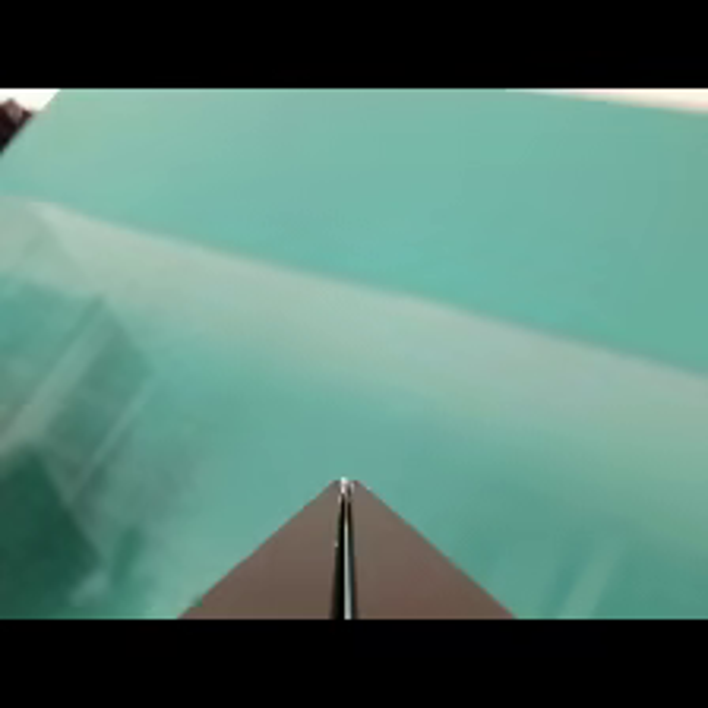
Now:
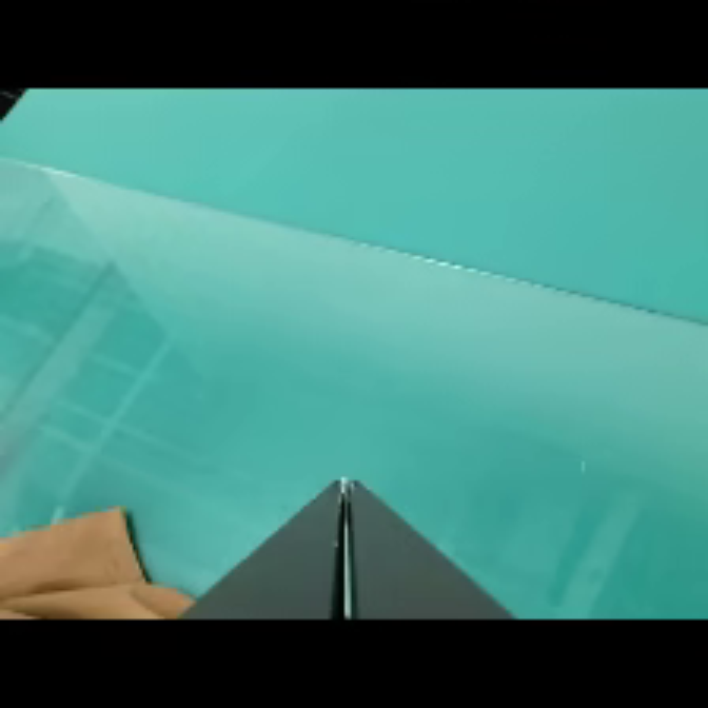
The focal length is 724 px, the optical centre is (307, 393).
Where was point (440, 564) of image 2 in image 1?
on the gripper
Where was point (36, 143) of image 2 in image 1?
[28, 179]
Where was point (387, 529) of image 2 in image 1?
on the gripper
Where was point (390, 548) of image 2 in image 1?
on the gripper
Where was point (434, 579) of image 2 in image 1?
on the gripper
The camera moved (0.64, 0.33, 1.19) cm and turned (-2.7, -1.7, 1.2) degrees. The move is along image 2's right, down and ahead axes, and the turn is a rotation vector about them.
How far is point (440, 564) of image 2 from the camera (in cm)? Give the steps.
In image 1: it moves with the camera, so can't triangulate
Depth by eye ≈ 12.2 cm
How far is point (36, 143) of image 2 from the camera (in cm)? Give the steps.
In image 1: (28, 179)
Lens distortion: small
With the camera's turn undone = (28, 179) rotated by (2.7, 1.7, -1.2) degrees = (44, 150)
Disparity in x = 44 − 36 = 8 px, too small to triangulate
Depth by eye ≈ 90.3 cm
